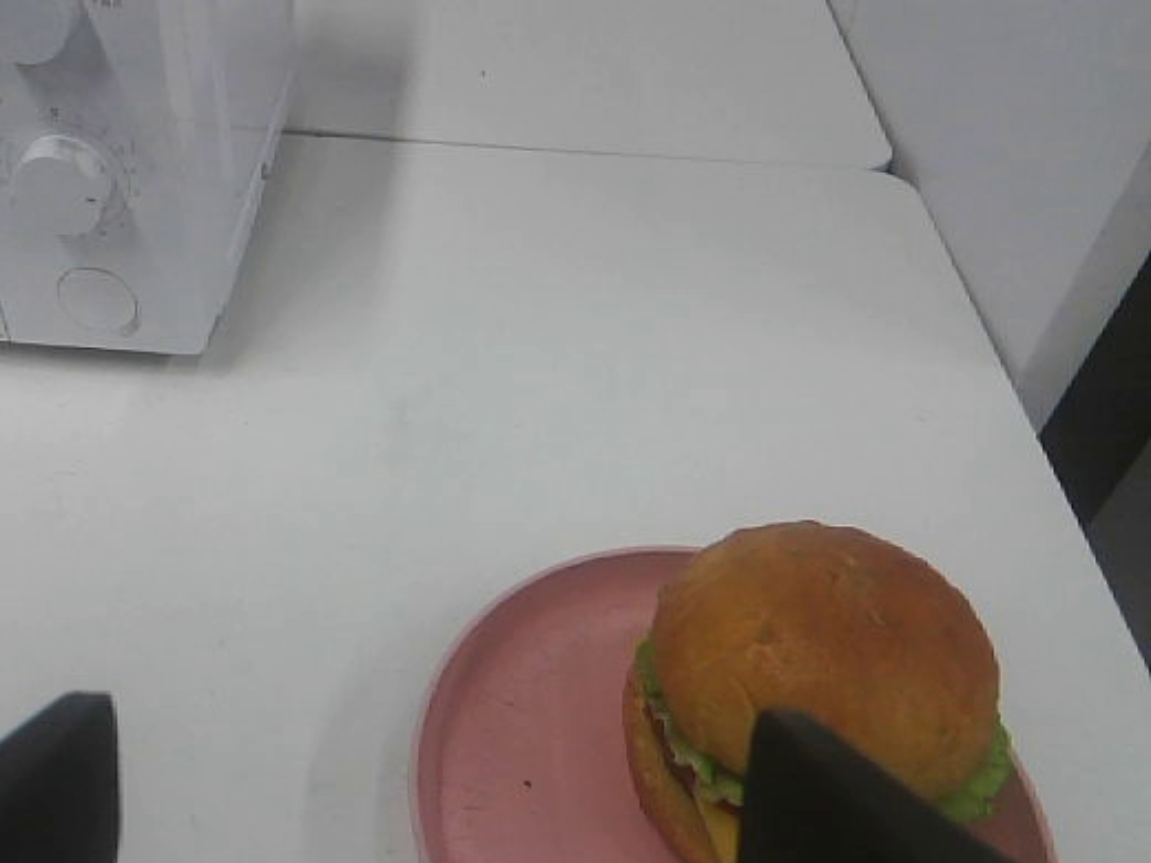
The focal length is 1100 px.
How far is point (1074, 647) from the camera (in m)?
0.449
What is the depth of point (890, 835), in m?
0.094
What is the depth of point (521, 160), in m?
0.671
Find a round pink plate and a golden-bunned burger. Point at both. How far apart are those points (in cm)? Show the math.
Round pink plate: pixel (532, 775), depth ≈ 39.4 cm
Golden-bunned burger: pixel (820, 651), depth ≈ 31.1 cm
Gap across the image ≈ 9.3 cm
Depth gap = 39.4 − 31.1 = 8.3 cm
Distance = √(gap across the image² + depth gap²) = √(9.3² + 8.3²) = 12.5 cm
